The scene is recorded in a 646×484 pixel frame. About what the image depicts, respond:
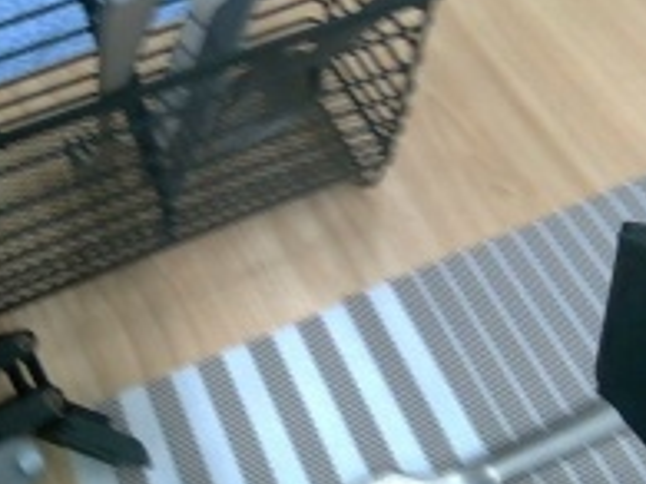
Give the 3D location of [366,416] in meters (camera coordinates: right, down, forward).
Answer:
(0.016, 0.069, 0.294)

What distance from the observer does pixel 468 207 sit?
342 millimetres

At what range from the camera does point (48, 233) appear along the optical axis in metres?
0.314

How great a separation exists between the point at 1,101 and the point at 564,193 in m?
0.277

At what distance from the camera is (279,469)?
0.282m

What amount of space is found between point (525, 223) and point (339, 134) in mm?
94

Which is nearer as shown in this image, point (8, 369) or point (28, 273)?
point (8, 369)

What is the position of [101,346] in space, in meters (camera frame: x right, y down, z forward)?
(-0.094, 0.044, 0.296)

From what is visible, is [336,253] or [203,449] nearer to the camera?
[203,449]

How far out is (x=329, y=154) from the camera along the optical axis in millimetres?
348

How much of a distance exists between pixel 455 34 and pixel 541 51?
0.146 ft

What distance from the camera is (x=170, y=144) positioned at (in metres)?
0.273

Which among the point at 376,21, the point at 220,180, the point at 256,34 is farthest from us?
the point at 256,34

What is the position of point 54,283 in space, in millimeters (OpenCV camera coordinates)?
(-118, 18, 305)

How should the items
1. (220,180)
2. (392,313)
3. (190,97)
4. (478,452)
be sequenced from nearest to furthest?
1. (190,97)
2. (478,452)
3. (392,313)
4. (220,180)

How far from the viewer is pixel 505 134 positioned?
36.2 centimetres

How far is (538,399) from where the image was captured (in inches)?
11.95

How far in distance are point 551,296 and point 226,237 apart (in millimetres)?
142

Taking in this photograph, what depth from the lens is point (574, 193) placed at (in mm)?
350

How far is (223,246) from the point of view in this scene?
0.321 metres

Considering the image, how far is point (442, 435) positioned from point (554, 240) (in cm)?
10.5

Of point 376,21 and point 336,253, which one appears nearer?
point 376,21

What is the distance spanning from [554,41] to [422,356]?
0.629 feet
